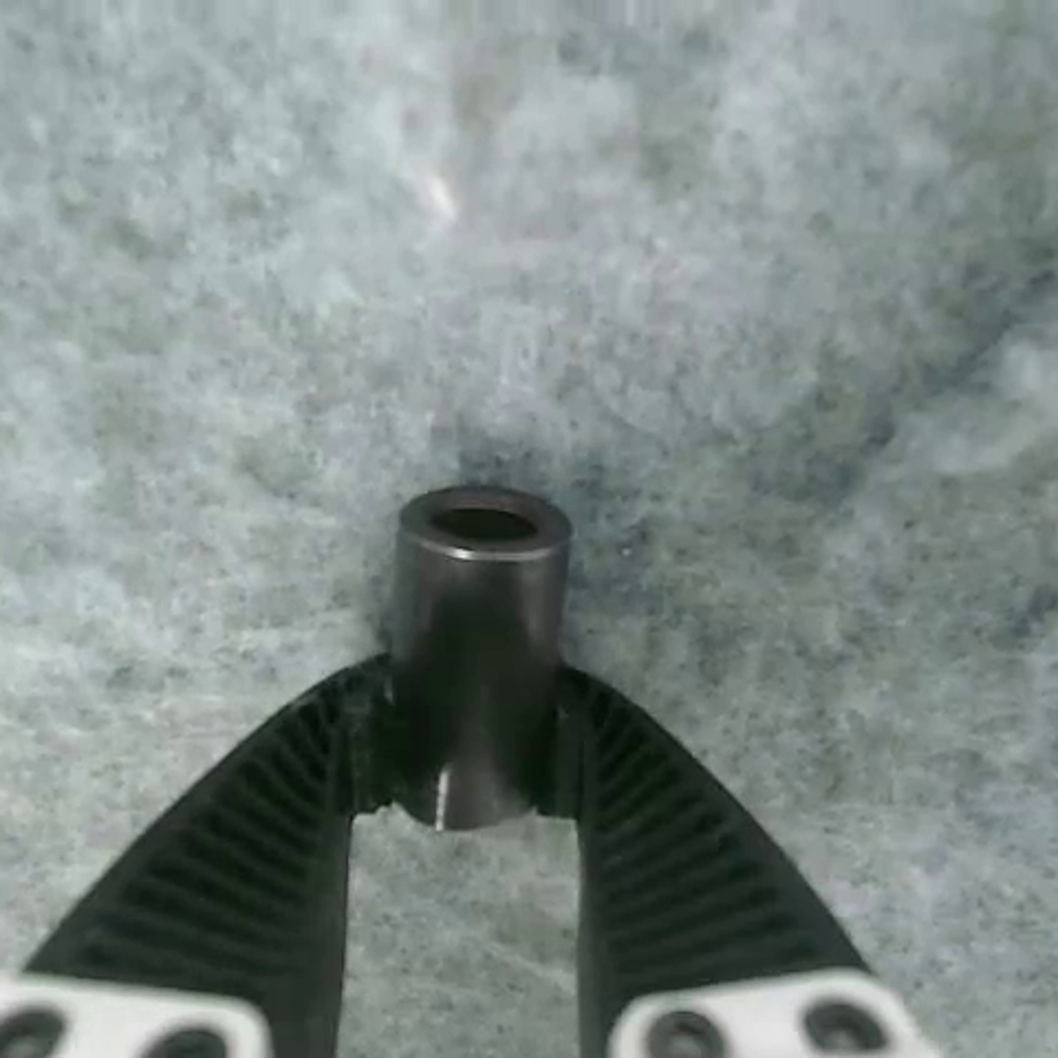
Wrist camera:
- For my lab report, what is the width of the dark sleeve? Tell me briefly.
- A gripper closing on the dark sleeve needs an opening of about 0.7 inches.
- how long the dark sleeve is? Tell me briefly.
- The true length of the dark sleeve, not its pixel size, is 1.5 inches.
